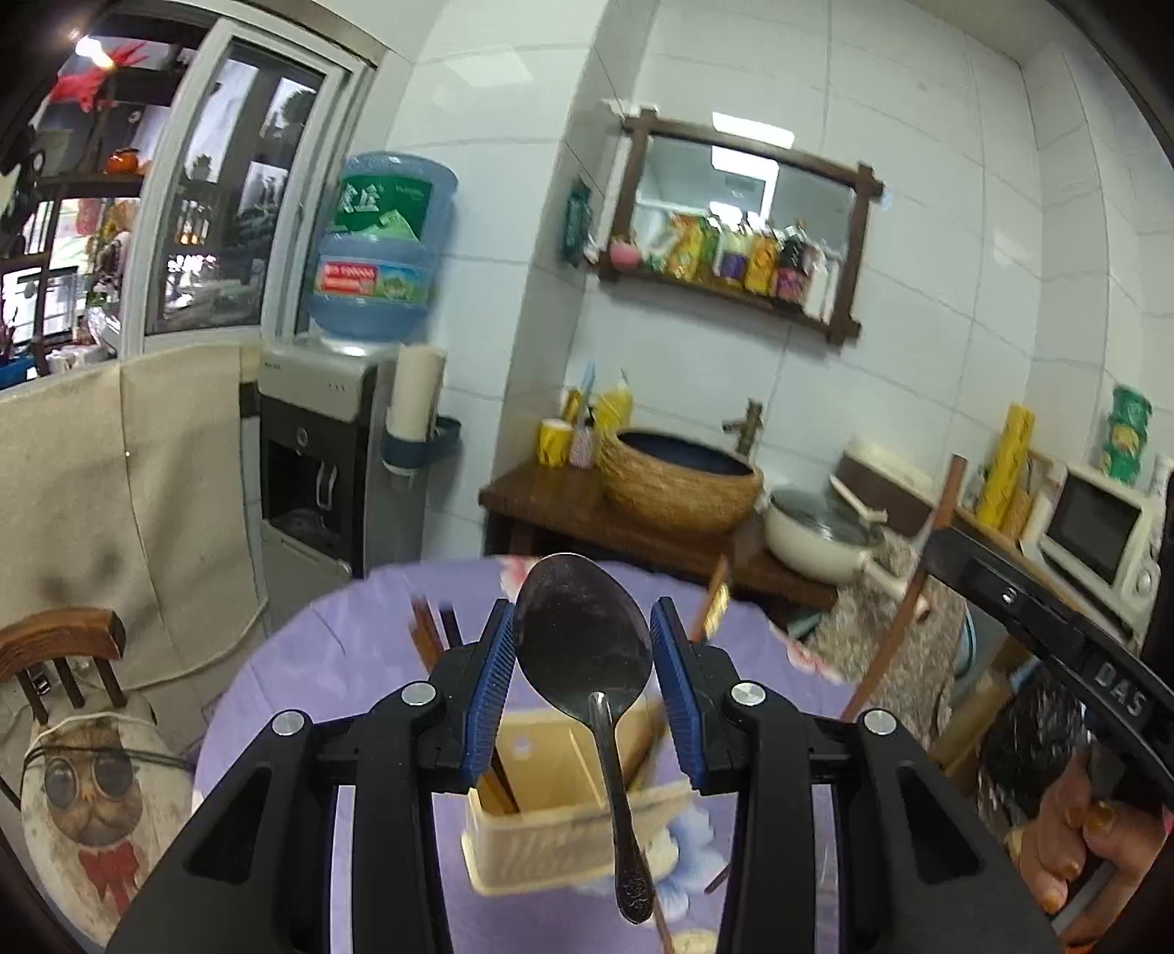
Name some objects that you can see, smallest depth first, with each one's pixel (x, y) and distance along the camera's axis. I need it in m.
1. wooden chopstick: [425, 636], 0.188 m
2. cream plastic basket: [560, 835], 0.194 m
3. blue water bottle: [381, 248], 0.683 m
4. white cooking pot: [818, 537], 0.796 m
5. water dispenser: [334, 512], 0.820 m
6. woven basin sink: [663, 480], 0.879 m
7. wood framed mirror: [778, 230], 0.985 m
8. yellow cup: [555, 435], 1.182 m
9. yellow soap bottle: [613, 407], 1.221 m

